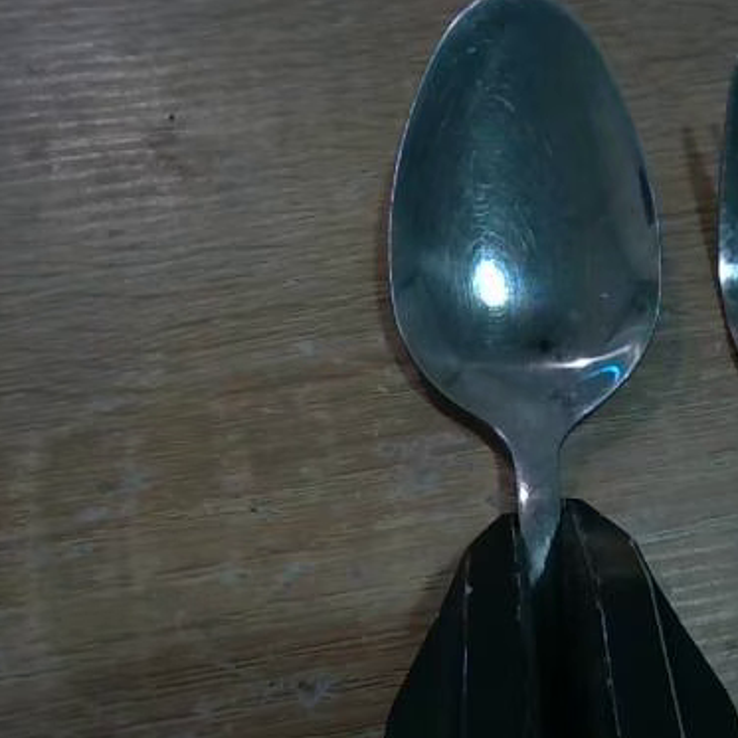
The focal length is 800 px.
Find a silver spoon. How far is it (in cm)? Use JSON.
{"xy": [521, 258], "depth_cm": 11.1}
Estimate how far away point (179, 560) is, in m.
0.108
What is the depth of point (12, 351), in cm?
11.5
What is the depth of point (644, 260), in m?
0.113
